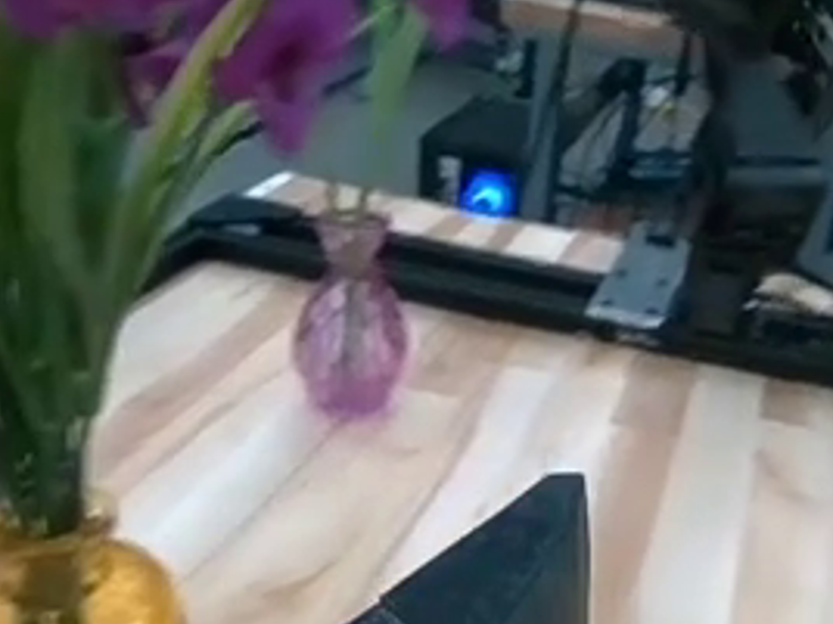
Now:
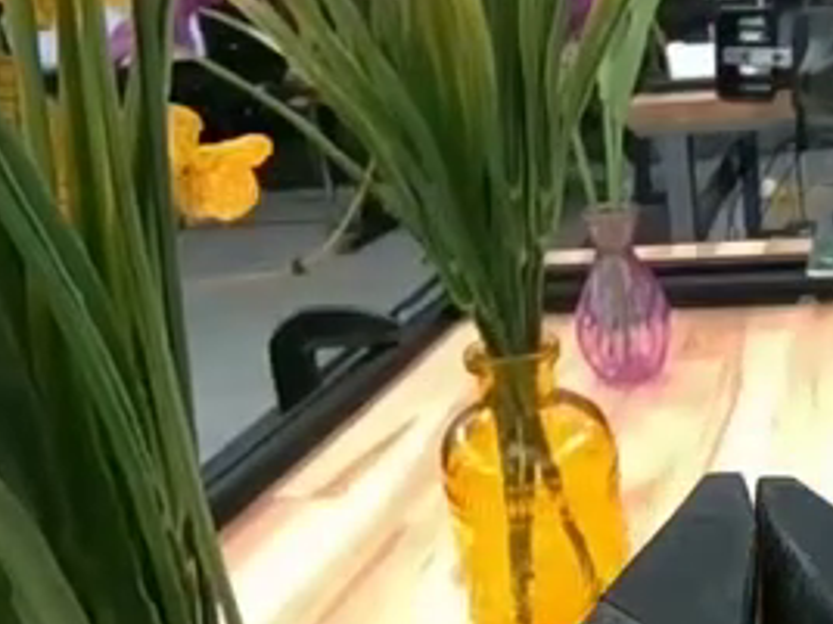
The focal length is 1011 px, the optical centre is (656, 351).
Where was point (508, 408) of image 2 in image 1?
[30, 605]
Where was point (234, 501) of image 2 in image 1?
out of view
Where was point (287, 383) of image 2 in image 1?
out of view
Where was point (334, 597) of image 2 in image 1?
out of view
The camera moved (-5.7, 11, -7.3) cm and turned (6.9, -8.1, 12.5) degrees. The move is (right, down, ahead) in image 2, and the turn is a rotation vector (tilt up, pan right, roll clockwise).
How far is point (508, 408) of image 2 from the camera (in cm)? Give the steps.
In image 1: (30, 605)
Lens distortion: small
With the camera's turn undone = (30, 605) rotated by (-6.9, 8.1, -12.5) degrees = (268, 829)
Shift in y = 829 − 408 = 421 px
Pixels from centre = 829 − 351 = 478 px
Depth = (focal length × move down − pixels from centre × move ahead) ÷ shift = (1011 × 11 − 478 × (-7.3)) ÷ 421 = (11121 − (-3489.4)) ÷ 421 = 14610.4 ÷ 421 = 34.7 cm
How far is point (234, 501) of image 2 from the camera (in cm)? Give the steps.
In image 1: out of view, so can't triangulate
Depth by eye ≈ 53.9 cm
